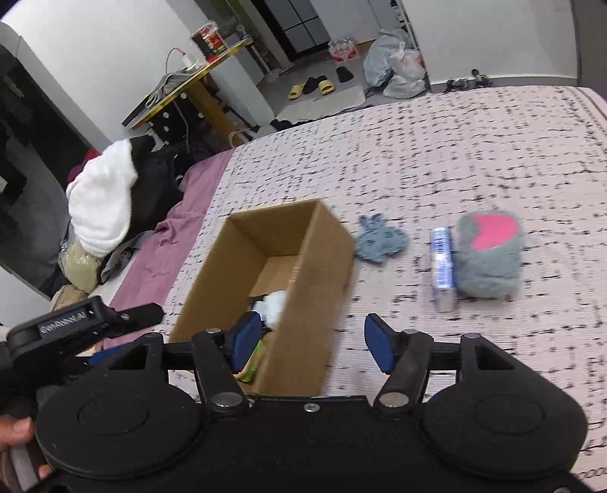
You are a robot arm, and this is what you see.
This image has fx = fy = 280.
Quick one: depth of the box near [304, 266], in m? Approx. 0.247 m
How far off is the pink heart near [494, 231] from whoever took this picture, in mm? Approx. 214 mm
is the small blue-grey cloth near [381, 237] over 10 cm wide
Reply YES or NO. NO
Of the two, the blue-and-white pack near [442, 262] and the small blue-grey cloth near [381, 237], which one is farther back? The small blue-grey cloth
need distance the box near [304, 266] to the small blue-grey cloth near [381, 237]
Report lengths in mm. Approx. 122 mm
